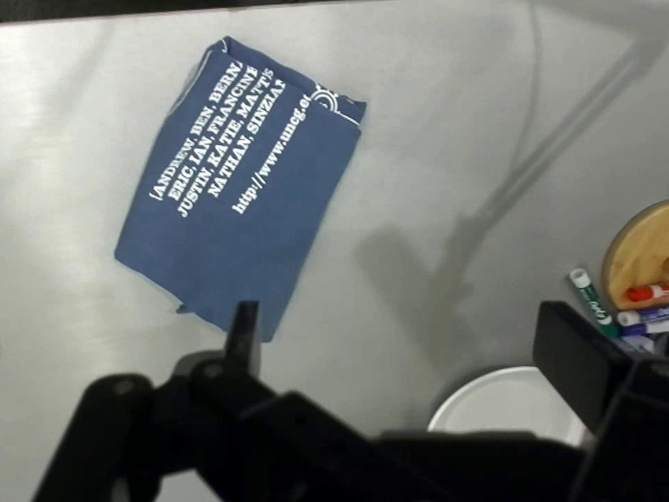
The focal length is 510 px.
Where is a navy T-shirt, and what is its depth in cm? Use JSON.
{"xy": [256, 141], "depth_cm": 47.3}
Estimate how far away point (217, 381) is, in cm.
11.0
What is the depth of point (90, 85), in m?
0.467
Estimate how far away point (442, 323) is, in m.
0.627
